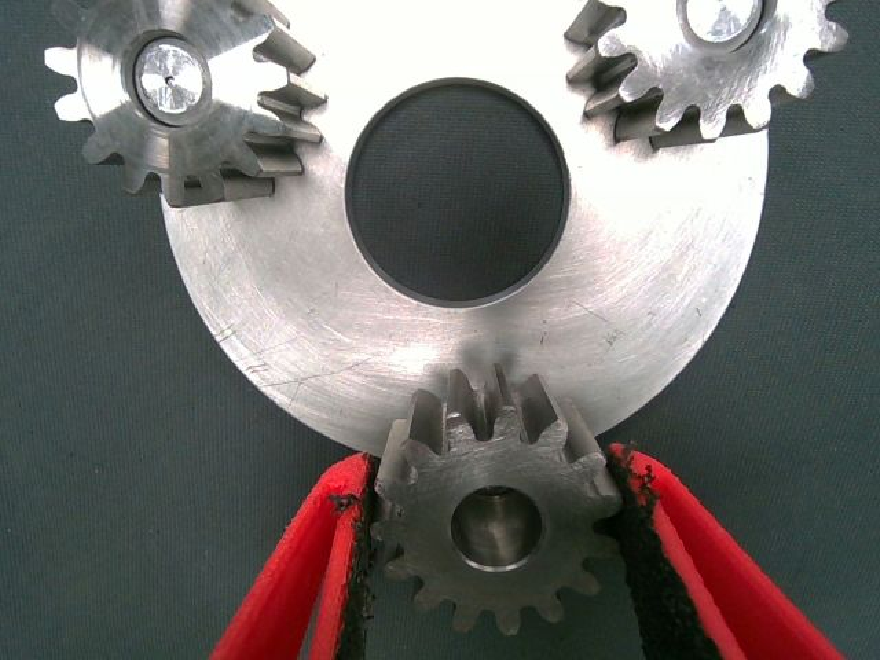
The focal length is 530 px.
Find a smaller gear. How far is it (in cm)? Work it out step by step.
Pixel: (477, 523)
Edges: (378, 492), (618, 508)
Size in the image = sqrt((618 - 378)^2 + (508 - 492)^2) = 241 px
True size: about 3.8 cm
Depth = focal length * true size / size in the image = 530 * 3.8 / 241 = 8.4 cm
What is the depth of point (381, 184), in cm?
12.4
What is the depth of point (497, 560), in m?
0.087
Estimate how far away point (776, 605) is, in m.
0.061
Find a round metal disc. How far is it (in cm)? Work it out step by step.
Pixel: (634, 289)
Edges: (341, 442), (566, 45)
Size in the image = sqrt((566 - 341)^2 + (442 - 45)^2) = 456 px
True size: about 10.7 cm
Depth = focal length * true size / size in the image = 530 * 10.7 / 456 = 12.4 cm
